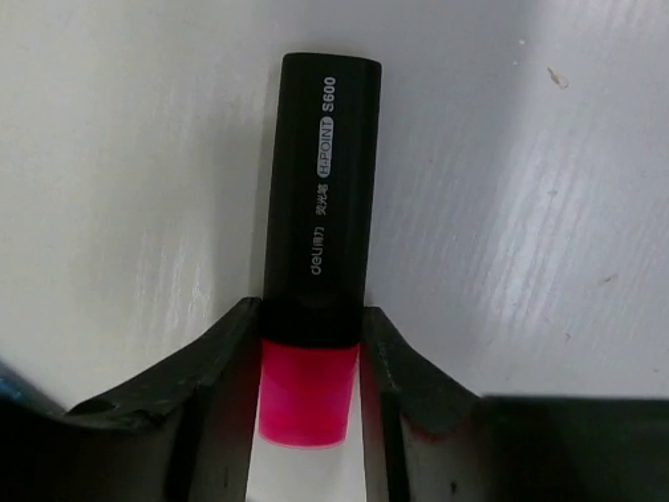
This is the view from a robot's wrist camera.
**Question:** For the log: distance between the spot at pixel 48,278 and the pink highlighter @ 319,199? Use centimetres. No need to be exact. Digits only.
**Answer:** 8

**Question:** Tell me the distance from the camera to the pink highlighter @ 319,199. Use centimetres. No need to be exact. Digits only.
**Answer:** 13

**Question:** Give the depth of the spot at pixel 392,77 relative to the camera. Use centimetres. No need to be exact. Digits only.
**Answer:** 13

